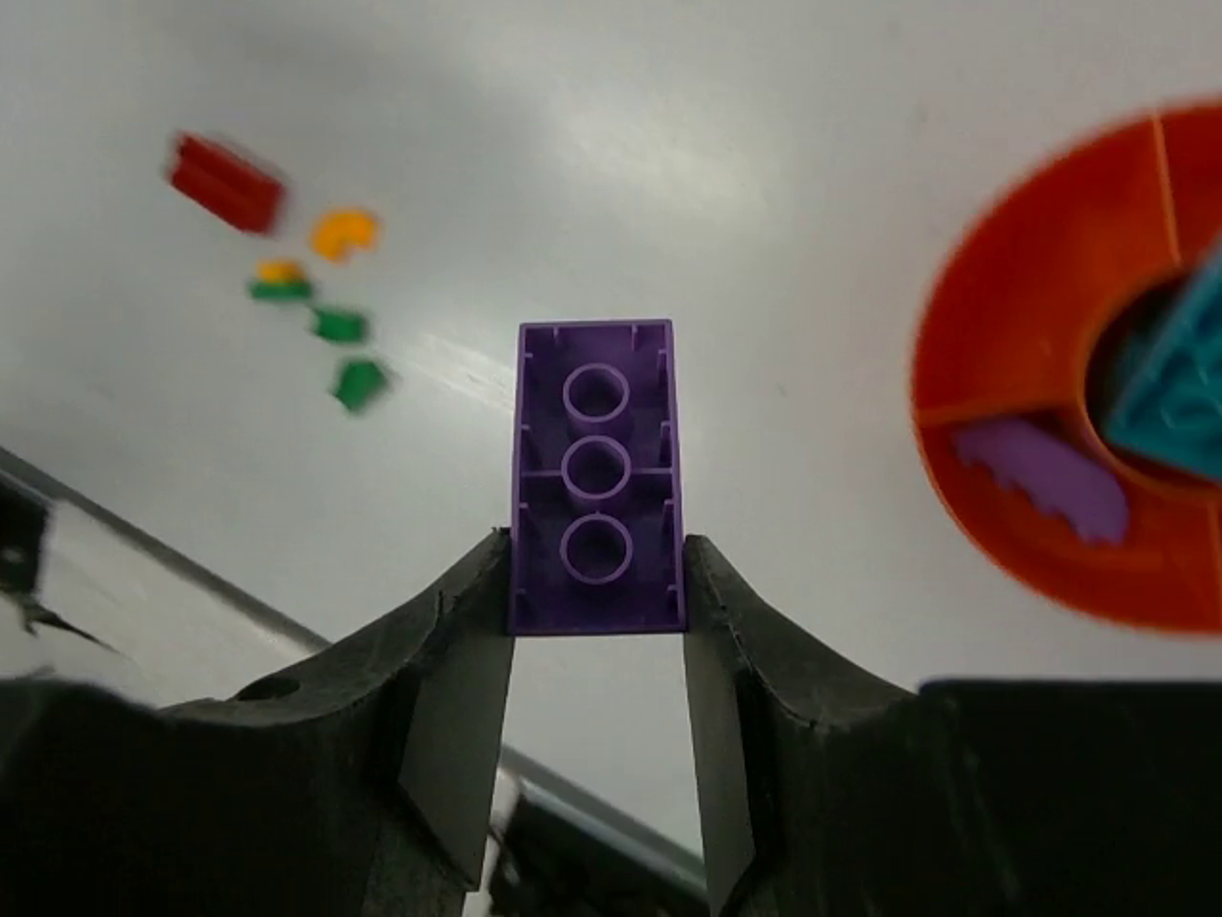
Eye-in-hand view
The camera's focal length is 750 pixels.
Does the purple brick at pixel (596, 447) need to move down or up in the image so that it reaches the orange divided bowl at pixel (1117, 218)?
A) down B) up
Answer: B
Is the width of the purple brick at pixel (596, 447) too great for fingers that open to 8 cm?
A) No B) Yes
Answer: A
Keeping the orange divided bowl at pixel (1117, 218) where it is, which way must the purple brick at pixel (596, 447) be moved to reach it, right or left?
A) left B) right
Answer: B
